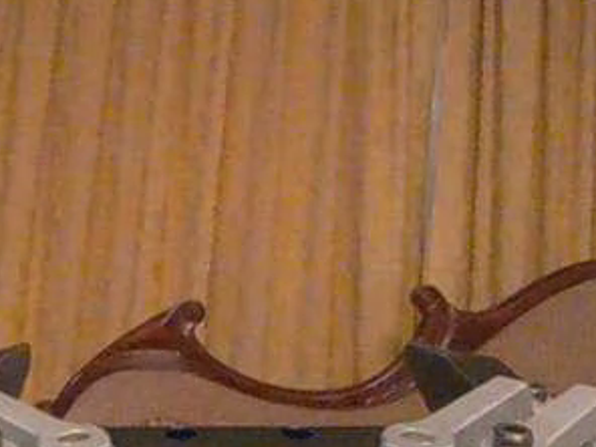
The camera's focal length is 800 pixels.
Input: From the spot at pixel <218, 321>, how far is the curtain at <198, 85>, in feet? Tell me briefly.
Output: Estimated: 2.3 ft.
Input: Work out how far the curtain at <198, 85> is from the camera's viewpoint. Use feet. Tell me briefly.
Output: 7.8 ft from the camera.
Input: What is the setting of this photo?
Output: Indoors, carved wooden furniture before a yellowish-tan curtain
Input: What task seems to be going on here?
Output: No clear task visible
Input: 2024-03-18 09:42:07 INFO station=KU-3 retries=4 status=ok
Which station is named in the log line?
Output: The station is KU-3.
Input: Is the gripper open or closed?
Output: Open
